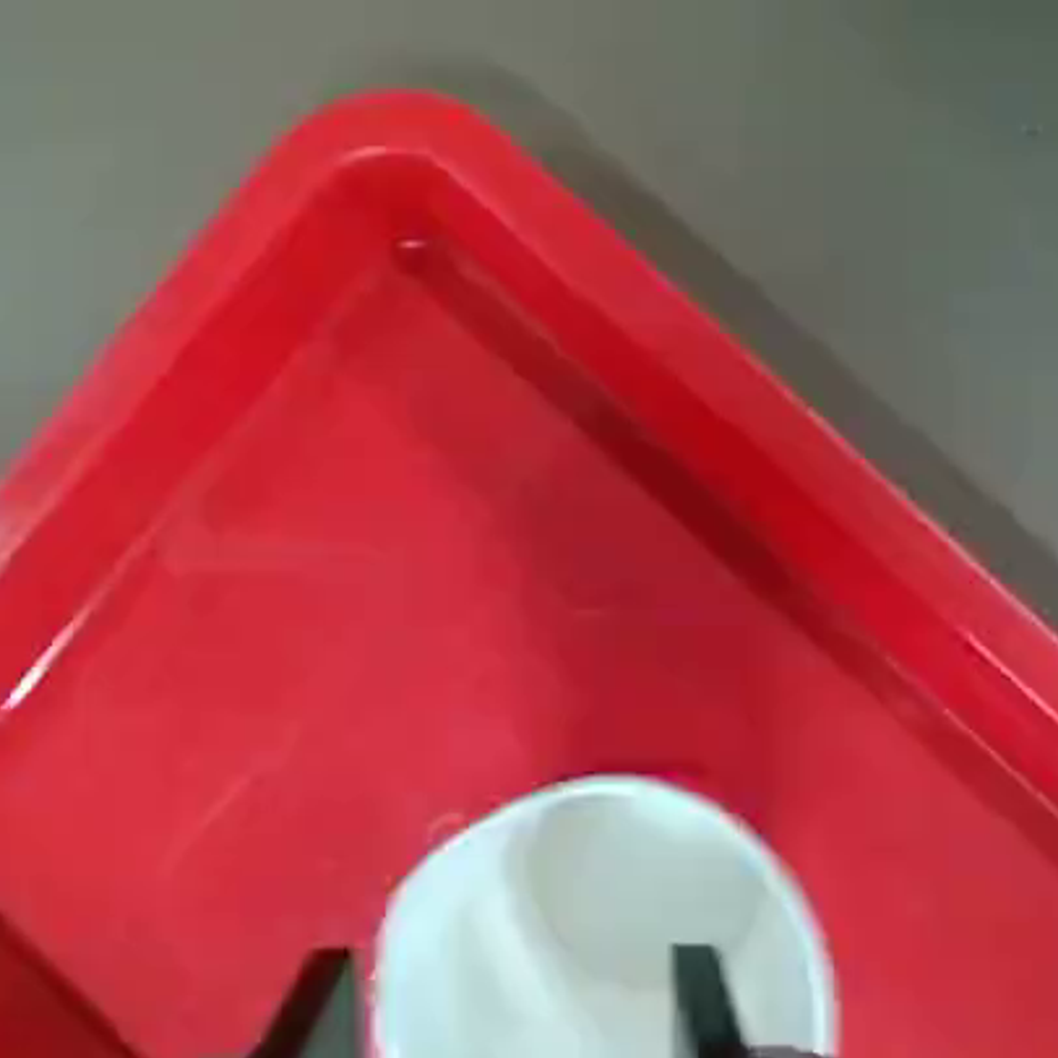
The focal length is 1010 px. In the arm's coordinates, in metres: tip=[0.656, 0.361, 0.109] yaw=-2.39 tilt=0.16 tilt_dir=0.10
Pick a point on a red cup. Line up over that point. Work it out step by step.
Red cup: pixel (574, 871)
Going straight down, the gripper lands at: (571, 885)
Error right in the image ≈ 0.001 m
Error up in the image ≈ 0.002 m
Image right, in the arm's axes = (cos(yaw), sin(yaw)) = (cos(-2.39), sin(-2.39)) = (-0.731, -0.683)
Image up, in the arm's axes = (-sin(yaw), cos(yaw)) = (0.683, -0.731)
Move = error right × image right + error up × image up = 0.001 × (-0.731, -0.683) + 0.002 × (0.683, -0.731) = (0.001, -0.002) m
Target = tip + move = (0.656, 0.361) + (0.001, -0.002) = (0.657, 0.359) m
Length of the move = √(0.001² + (-0.002)²) = 0.002 m
Lined up before moving (within 0.02 m)? 0.002 < 0.02, so yes
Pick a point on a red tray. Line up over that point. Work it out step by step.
Red tray: pixel (287, 629)
Going straight down, the gripper lands at: (571, 885)
Error right in the image ≈ -0.079 m
Error up in the image ≈ 0.053 m
Image right, in the arm's axes = (cos(yaw), sin(yaw)) = (cos(-2.39), sin(-2.39)) = (-0.731, -0.683)
Image up, in the arm's axes = (-sin(yaw), cos(yaw)) = (0.683, -0.731)
Move = error right × image right + error up × image up = -0.079 × (-0.731, -0.683) + 0.053 × (0.683, -0.731) = (0.094, 0.015) m
Target = tip + move = (0.656, 0.361) + (0.094, 0.015) = (0.750, 0.376) m
Length of the move = √(0.094² + 0.015²) = 0.095 m
Lined up before moving (within 0.02 m)? 0.095 ≥ 0.02, so no
